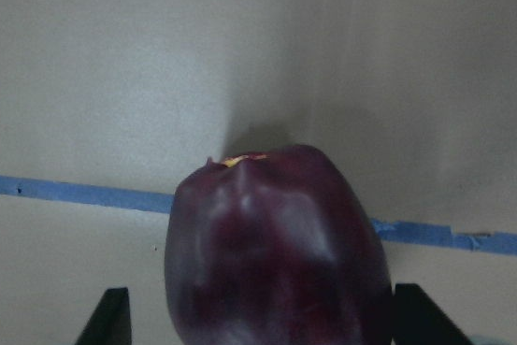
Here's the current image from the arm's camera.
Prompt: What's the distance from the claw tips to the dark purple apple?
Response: 41 millimetres.

